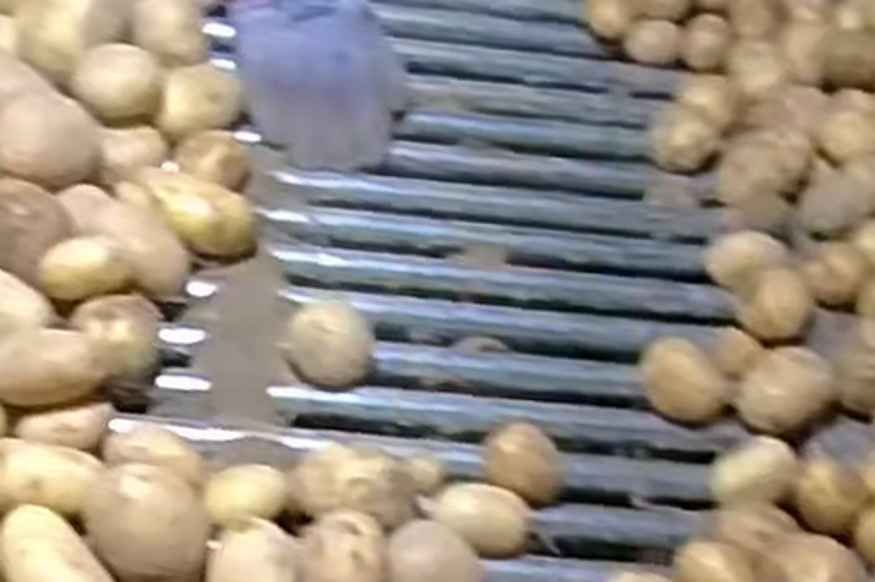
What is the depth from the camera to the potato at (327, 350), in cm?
69.0
